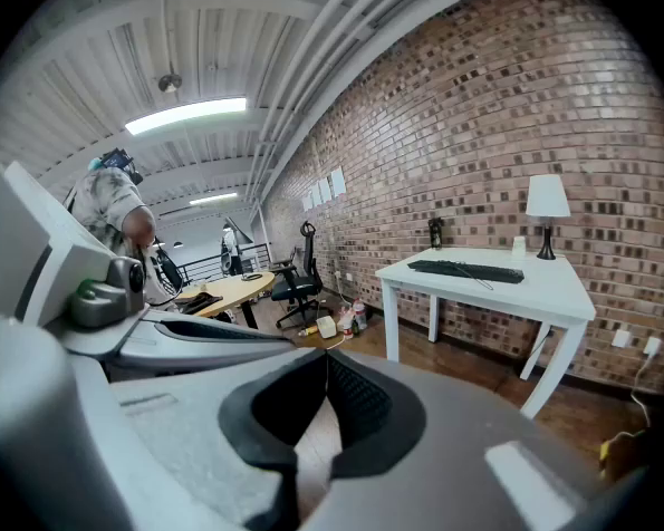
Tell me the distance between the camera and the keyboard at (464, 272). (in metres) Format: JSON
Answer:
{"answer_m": 0.5}
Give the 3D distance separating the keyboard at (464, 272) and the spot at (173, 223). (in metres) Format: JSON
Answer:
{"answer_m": 6.0}
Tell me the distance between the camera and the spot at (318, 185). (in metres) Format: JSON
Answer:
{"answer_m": 2.2}
